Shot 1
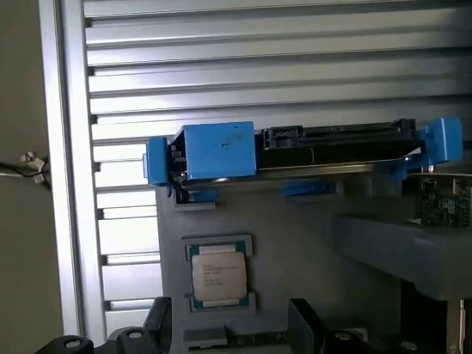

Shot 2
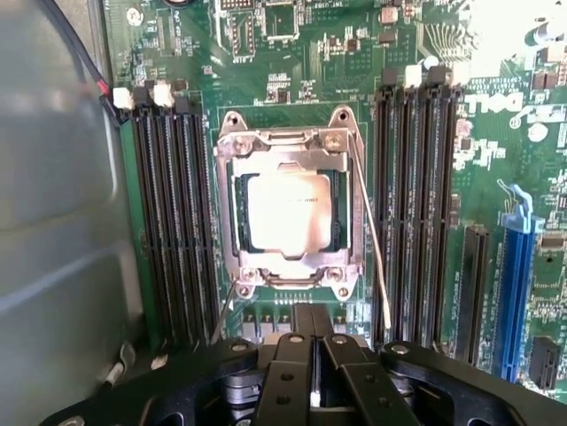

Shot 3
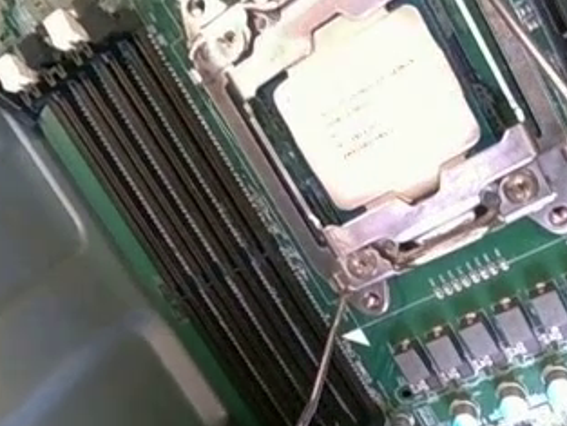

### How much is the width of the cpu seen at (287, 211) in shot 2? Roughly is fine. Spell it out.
forty-four millimetres

